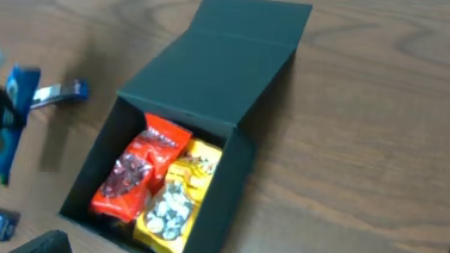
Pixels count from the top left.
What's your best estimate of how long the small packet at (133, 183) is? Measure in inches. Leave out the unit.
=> 5.5
